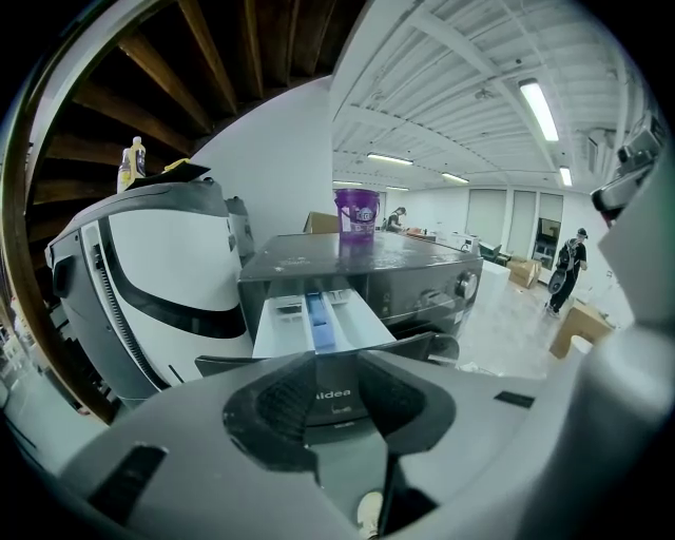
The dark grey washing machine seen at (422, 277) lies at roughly twenty-nine centimetres from the camera.
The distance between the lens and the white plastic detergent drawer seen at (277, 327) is nineteen centimetres.
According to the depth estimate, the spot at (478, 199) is four hundred four centimetres from the camera.
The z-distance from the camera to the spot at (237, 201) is one hundred four centimetres.
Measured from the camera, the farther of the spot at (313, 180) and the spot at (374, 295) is the spot at (313, 180).
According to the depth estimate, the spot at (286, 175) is one hundred thirty-seven centimetres from the camera.
